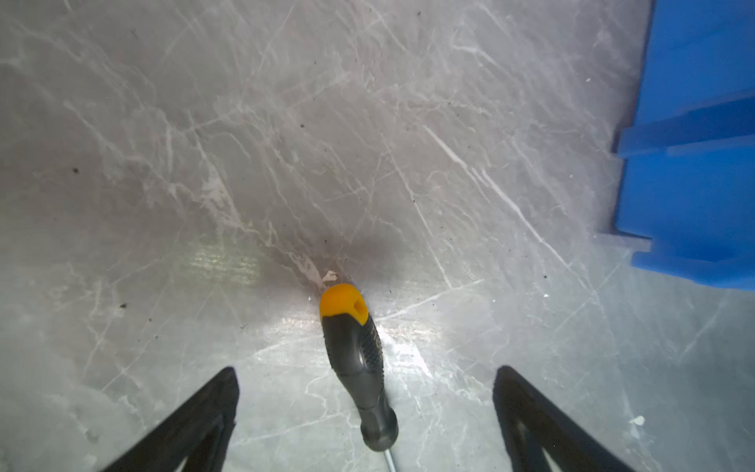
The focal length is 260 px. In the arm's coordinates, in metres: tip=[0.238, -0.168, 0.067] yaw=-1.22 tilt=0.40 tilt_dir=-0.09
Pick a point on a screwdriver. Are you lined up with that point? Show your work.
Screwdriver: pixel (352, 341)
Going straight down, the gripper lands at: (356, 342)
Offset right in the picture ≈ -0.001 m
Offset up in the picture ≈ 0.000 m
Picture right, in the arm's axes = (cos(yaw), sin(yaw)) = (cos(-1.22), sin(-1.22)) = (0.344, -0.939)
Picture up, in the arm's axes = (-sin(yaw), cos(yaw)) = (0.939, 0.344)
Move = offset right * picture right + offset up * picture up = -0.001 * (0.344, -0.939) + 0.000 * (0.939, 0.344) = (0.000, 0.001) m
Goal = tip + move = (0.238, -0.168) + (0.000, 0.001) = (0.238, -0.167) m
Length of the move = sqrt(0.000^2 + 0.001^2) = 0.001 m
Lined up (within 0.02 m)? 0.001 < 0.02, so yes
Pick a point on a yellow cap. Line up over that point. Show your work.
Yellow cap: pixel (342, 300)
Going straight down, the gripper lands at: (356, 342)
Offset right in the picture ≈ -0.006 m
Offset up in the picture ≈ 0.017 m
Picture right, in the arm's axes = (cos(yaw), sin(yaw)) = (cos(-1.22), sin(-1.22)) = (0.344, -0.939)
Picture up, in the arm's axes = (-sin(yaw), cos(yaw)) = (0.939, 0.344)
Move = offset right * picture right + offset up * picture up = -0.006 * (0.344, -0.939) + 0.017 * (0.939, 0.344) = (0.014, 0.011) m
Goal = tip + move = (0.238, -0.168) + (0.014, 0.011) = (0.252, -0.157) m
Length of the move = sqrt(0.014^2 + 0.011^2) = 0.018 m
Already lined up (within 0.02 m)? 0.018 < 0.02, so yes
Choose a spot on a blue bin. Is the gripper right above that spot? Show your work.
Blue bin: pixel (682, 82)
Going straight down, the gripper lands at: (356, 342)
Offset right in the picture ≈ 0.173 m
Offset up in the picture ≈ 0.117 m
Picture right, in the arm's axes = (cos(yaw), sin(yaw)) = (cos(-1.22), sin(-1.22)) = (0.344, -0.939)
Picture up, in the arm's axes = (-sin(yaw), cos(yaw)) = (0.939, 0.344)
Move = offset right * picture right + offset up * picture up = 0.173 * (0.344, -0.939) + 0.117 * (0.939, 0.344) = (0.169, -0.122) m
Goal = tip + move = (0.238, -0.168) + (0.169, -0.122) = (0.407, -0.290) m
Length of the move = sqrt(0.169^2 + (-0.122)^2) = 0.208 m
Lined up (within 0.02 m)? 0.208 >= 0.02, so no
